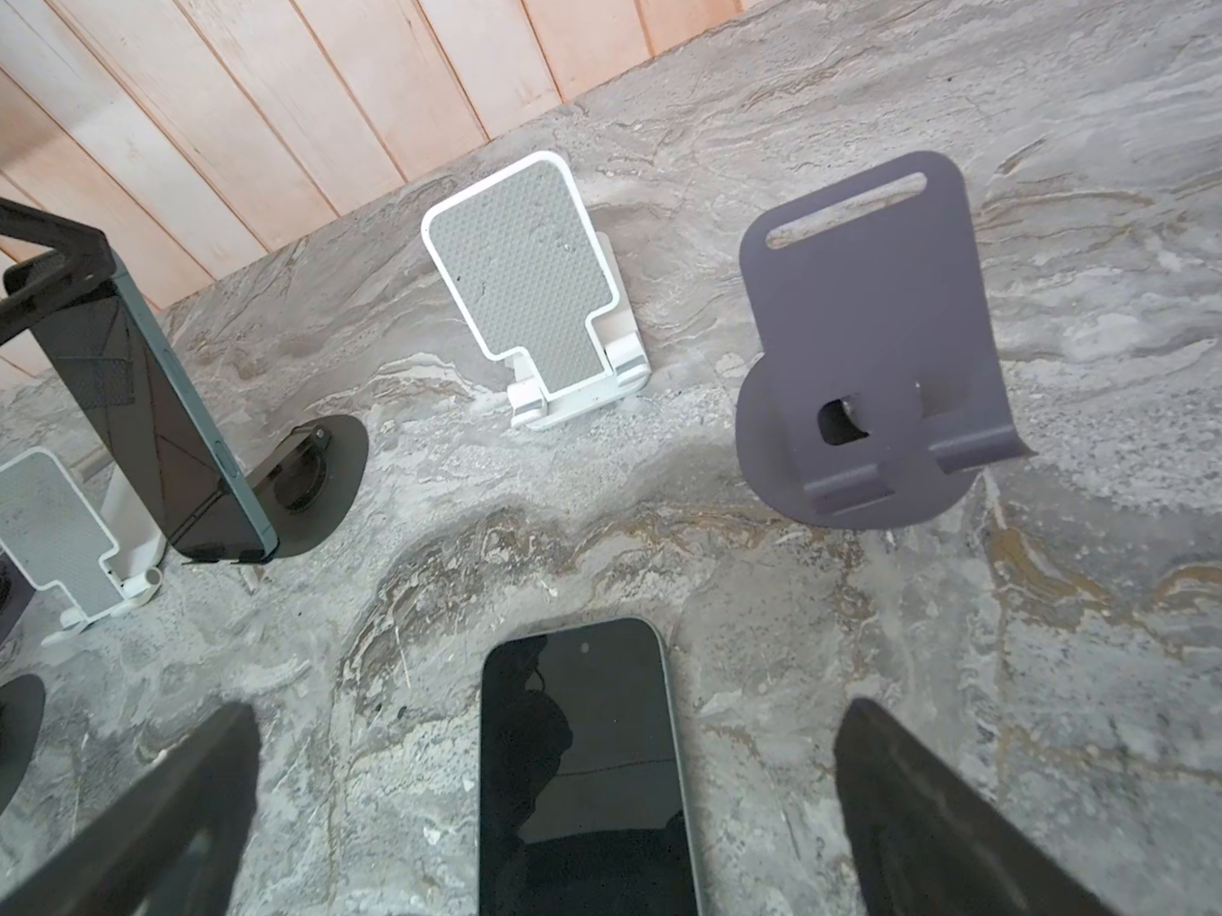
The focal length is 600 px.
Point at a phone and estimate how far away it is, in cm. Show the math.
Position in the image: (583, 817)
Endpoints: (480, 778), (680, 778)
Span in pixels = 680 − 480 = 200 px
True span ≈ 6.9 cm
Distance = focal length × true span / span in pixels = 600 × 6.9 / 200 = 20.7 cm
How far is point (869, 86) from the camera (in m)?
0.32
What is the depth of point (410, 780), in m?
0.23
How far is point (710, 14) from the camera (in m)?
0.43
